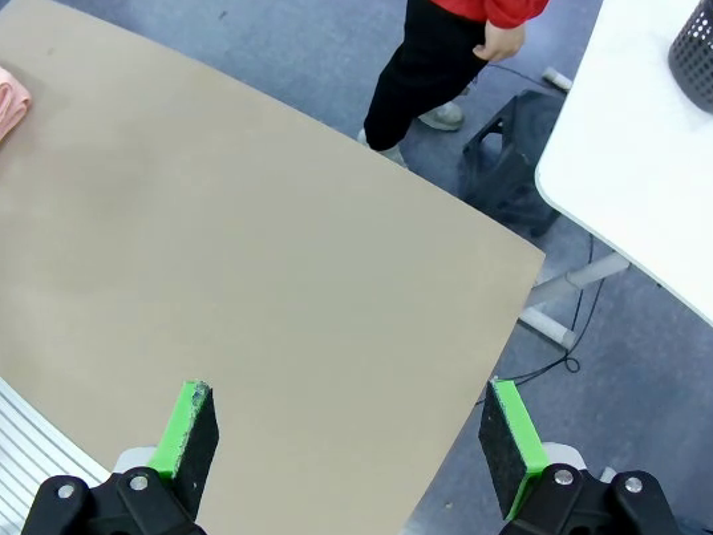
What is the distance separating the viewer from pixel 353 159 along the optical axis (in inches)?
27.87

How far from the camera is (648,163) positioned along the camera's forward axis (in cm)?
76.4

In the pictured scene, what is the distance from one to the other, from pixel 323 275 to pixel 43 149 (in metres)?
0.525

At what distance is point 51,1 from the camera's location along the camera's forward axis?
0.747m

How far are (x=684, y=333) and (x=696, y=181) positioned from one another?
1.221 m

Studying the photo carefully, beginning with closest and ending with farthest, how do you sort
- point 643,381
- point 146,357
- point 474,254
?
point 146,357
point 474,254
point 643,381

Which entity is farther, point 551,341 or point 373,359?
point 551,341

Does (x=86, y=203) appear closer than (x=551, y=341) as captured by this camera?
Yes

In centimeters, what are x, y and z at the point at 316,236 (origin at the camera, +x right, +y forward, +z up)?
(-5.6, 67.5, 4.3)

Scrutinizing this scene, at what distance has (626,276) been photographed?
170.3 cm

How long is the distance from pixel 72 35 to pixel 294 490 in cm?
88.6

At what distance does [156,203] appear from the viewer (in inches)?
26.23

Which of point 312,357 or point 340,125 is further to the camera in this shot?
point 340,125

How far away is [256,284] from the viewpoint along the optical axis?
2.140 feet

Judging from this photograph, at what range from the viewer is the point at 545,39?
1927mm

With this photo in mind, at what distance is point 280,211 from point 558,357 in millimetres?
1319

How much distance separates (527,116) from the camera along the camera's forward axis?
131.1 cm

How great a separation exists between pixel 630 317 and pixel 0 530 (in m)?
2.053

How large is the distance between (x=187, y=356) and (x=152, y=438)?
0.421ft

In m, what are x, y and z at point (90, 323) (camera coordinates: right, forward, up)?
(-0.382, 0.618, -0.081)

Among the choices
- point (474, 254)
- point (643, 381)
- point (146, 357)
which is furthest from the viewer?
point (643, 381)

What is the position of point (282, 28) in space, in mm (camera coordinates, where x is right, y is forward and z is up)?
(-294, 1780, 977)

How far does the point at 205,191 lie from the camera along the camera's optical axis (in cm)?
67.7
